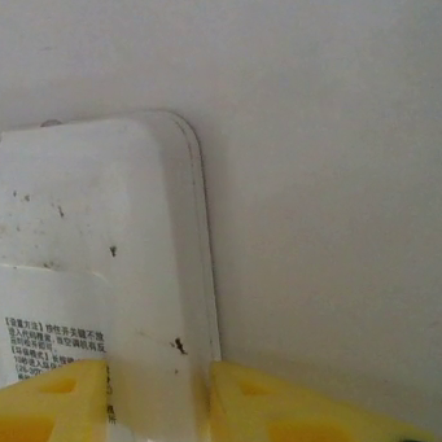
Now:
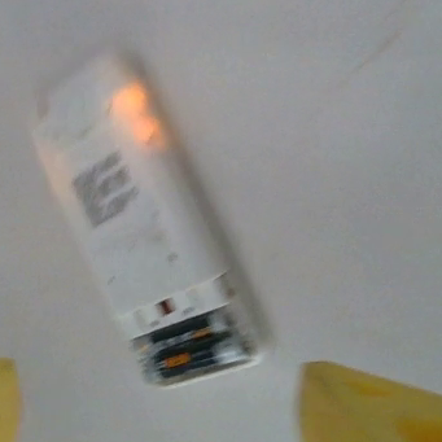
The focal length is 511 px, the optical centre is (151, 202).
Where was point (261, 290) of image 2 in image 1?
out of view
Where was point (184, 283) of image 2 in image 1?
out of view
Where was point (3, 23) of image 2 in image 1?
out of view
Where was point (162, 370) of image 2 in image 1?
out of view
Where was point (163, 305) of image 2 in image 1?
out of view
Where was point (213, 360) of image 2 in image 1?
out of view
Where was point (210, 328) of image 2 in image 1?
out of view
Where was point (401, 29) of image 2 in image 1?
out of view
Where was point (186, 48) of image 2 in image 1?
[200, 118]
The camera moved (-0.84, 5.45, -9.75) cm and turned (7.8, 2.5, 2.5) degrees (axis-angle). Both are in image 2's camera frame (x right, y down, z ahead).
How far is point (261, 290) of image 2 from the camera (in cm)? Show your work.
Same point in image 1: out of view, so can't triangulate
Depth ~ 18.9 cm
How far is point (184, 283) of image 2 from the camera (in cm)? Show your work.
Same point in image 1: out of view, so can't triangulate
Depth ~ 18.5 cm
